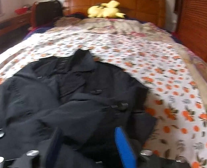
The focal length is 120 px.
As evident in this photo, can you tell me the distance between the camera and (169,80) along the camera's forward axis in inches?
17.31

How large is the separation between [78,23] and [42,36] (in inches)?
23.13

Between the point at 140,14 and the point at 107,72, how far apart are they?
1531 millimetres

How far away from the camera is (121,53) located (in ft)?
2.043

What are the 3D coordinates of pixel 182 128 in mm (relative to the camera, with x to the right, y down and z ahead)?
(217, 108, 266)

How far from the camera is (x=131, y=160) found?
67 mm

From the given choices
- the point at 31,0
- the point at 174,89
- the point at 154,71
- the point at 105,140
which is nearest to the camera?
the point at 105,140

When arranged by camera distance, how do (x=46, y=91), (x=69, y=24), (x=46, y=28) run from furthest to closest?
(x=69, y=24) > (x=46, y=28) > (x=46, y=91)

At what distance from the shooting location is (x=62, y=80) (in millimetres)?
379

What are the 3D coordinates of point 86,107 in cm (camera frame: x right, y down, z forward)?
(-3.1, 4.5, 22.9)

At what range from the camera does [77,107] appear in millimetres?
229

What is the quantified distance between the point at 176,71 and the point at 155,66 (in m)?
0.105

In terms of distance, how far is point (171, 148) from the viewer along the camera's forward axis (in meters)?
0.222

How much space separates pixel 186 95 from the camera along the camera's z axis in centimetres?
36.6

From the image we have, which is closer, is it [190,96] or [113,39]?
[190,96]

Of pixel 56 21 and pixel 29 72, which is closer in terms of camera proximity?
pixel 29 72

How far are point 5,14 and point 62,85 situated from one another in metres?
2.008

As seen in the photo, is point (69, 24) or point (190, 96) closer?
point (190, 96)

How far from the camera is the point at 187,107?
0.323 m

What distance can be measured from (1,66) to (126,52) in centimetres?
65.6

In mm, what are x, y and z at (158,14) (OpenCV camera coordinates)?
(808, -1022, 1447)

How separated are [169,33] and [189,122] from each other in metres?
1.376

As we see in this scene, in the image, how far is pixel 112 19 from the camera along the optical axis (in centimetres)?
136.7
